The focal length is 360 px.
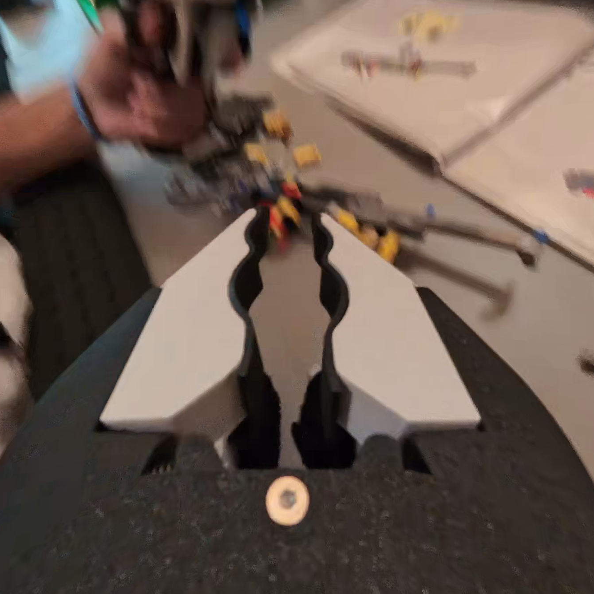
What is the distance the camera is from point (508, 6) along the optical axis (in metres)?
0.348

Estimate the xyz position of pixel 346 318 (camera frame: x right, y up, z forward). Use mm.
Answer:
(12, -5, 86)

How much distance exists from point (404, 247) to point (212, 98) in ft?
0.621

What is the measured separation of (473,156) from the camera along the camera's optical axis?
27.7cm

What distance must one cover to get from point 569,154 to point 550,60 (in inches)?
3.92

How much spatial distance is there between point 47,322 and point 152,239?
10.2cm

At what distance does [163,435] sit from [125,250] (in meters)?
0.275

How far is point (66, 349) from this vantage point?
0.264m

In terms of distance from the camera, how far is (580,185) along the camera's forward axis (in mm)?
247

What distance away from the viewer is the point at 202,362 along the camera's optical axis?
76 mm

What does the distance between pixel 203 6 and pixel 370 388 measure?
0.249 metres

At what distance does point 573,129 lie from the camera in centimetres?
26.5

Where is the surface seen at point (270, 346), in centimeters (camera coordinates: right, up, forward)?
(-1.9, -3.3, 25.4)

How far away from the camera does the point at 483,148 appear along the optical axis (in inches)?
10.92

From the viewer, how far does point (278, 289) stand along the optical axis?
0.889 feet

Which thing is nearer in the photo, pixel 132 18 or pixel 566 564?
pixel 566 564

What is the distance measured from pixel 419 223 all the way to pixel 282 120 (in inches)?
7.55

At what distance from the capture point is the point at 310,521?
0.052 m

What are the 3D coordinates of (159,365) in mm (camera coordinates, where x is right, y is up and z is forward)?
(-28, -14, 76)
